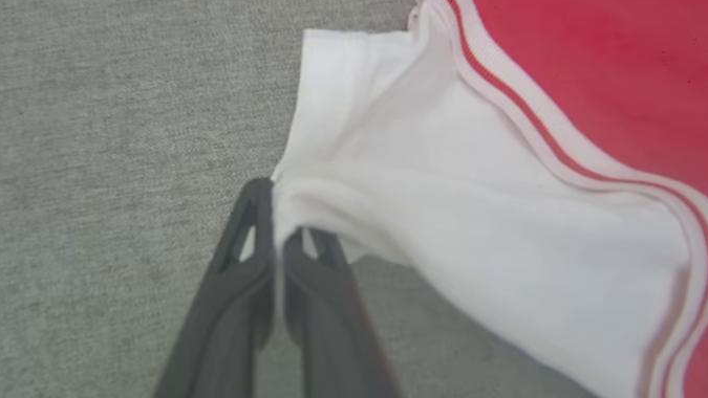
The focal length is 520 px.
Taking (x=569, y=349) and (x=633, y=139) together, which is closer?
(x=569, y=349)

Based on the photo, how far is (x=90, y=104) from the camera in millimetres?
146

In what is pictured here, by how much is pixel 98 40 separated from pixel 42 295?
8.0 centimetres

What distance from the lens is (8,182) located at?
13.6 cm

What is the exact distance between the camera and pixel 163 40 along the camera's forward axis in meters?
0.156

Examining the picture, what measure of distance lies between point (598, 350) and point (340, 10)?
124 millimetres

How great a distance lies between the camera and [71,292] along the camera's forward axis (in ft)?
0.430

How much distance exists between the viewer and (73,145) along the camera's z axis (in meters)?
0.142

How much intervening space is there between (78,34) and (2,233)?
67mm

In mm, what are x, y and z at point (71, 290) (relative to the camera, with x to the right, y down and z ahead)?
(-75, 25, 131)

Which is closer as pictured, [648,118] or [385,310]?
[385,310]

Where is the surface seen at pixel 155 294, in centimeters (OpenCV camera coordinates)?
(-5.3, 2.6, 13.5)

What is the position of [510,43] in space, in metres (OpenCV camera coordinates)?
(0.051, -0.051, 0.170)

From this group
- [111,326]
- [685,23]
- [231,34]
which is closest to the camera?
[111,326]

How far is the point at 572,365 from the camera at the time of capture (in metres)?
0.136

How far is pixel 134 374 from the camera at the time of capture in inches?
5.10

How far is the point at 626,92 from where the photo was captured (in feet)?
0.562

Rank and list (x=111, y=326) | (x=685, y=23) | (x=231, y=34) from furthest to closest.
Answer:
(x=685, y=23), (x=231, y=34), (x=111, y=326)

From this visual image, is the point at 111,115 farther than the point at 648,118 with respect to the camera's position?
No

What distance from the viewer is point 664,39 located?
18.2cm

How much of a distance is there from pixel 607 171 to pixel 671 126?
3.3 cm

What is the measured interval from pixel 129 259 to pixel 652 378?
5.51 inches

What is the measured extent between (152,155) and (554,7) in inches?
5.65
